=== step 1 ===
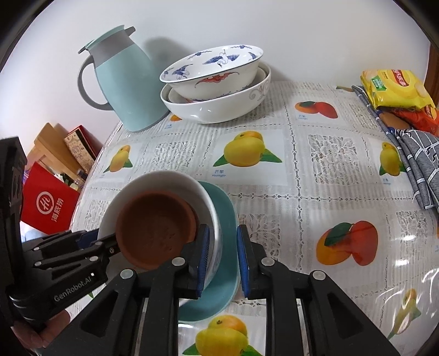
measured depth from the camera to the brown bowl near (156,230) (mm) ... 138
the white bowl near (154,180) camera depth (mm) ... 151
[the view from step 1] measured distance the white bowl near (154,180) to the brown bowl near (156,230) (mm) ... 46
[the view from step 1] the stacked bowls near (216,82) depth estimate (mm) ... 197
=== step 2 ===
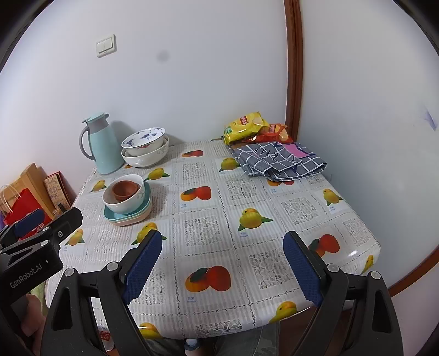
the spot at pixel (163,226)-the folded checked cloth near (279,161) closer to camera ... spot at pixel (163,226)
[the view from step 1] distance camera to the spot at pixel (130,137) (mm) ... 323
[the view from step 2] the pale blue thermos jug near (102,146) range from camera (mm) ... 511
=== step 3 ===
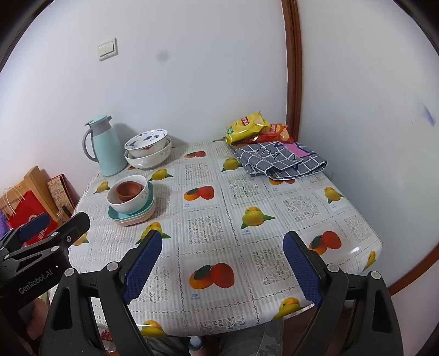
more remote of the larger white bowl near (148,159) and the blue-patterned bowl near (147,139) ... blue-patterned bowl
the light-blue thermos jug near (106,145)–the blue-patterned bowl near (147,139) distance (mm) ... 187
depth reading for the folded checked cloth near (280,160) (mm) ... 524
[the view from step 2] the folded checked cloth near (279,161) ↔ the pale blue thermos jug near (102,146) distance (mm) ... 643
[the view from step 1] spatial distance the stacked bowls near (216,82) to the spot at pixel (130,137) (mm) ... 236
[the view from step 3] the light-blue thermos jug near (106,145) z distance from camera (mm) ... 522
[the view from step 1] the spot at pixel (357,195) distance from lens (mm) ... 163
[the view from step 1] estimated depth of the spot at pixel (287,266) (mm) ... 148
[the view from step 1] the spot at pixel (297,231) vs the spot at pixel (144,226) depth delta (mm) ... 24
